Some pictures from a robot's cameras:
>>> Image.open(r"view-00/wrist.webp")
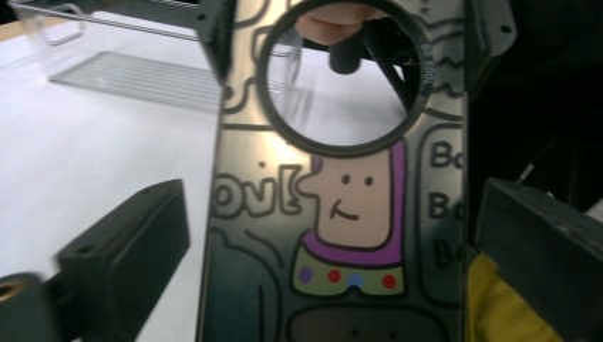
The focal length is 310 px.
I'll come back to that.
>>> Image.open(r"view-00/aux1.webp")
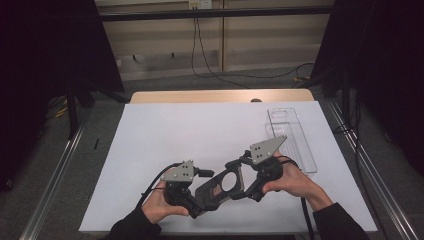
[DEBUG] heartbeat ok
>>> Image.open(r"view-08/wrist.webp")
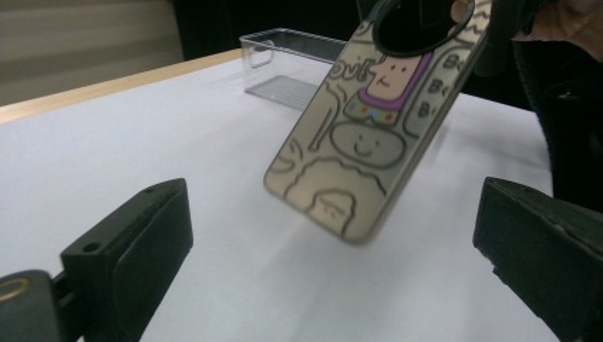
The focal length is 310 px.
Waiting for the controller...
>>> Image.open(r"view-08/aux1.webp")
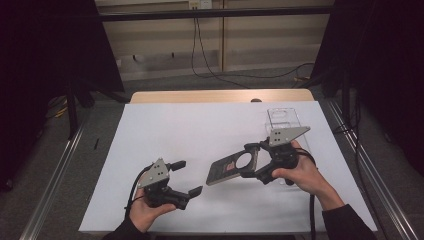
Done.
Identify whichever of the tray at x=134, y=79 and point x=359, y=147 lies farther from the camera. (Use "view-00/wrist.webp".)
the tray at x=134, y=79
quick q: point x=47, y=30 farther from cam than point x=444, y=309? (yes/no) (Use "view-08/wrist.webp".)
yes
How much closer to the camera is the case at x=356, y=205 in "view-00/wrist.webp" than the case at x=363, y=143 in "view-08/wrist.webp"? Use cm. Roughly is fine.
7 cm
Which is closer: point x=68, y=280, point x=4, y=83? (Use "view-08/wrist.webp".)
point x=68, y=280
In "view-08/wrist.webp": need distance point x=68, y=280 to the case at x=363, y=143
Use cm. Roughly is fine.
14 cm
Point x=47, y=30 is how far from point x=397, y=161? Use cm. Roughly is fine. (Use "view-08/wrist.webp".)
157 cm
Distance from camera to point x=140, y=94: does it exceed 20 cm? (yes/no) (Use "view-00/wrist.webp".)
yes
